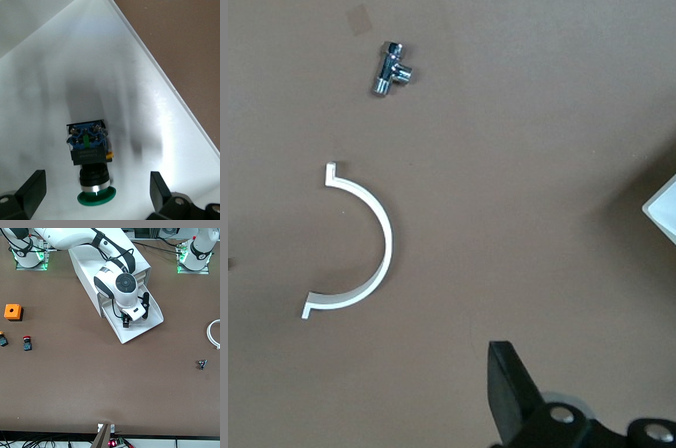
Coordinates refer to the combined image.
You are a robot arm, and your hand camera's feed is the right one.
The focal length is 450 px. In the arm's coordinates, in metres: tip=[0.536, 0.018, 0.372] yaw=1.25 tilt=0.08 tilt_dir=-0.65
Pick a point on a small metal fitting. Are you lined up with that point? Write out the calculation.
Small metal fitting: at (391, 68)
Where the gripper would land: (386, 182)
Error right in the picture ~ 0.009 m
Error up in the picture ~ 0.132 m
Picture right, in the arm's axes = (cos(yaw), sin(yaw)) = (cos(1.25), sin(1.25)) = (0.315, 0.949)
Picture up, in the arm's axes = (-sin(yaw), cos(yaw)) = (-0.949, 0.315)
Move = error right * picture right + error up * picture up = 0.009 * (0.315, 0.949) + 0.132 * (-0.949, 0.315) = (-0.122, 0.050) m
Goal = tip + move = (0.536, 0.018) + (-0.122, 0.050) = (0.414, 0.068) m
Distance to move = sqrt((-0.122)**2 + 0.050**2) = 0.132 m
Lined up (within 0.02 m)? 0.132 >= 0.02, so no
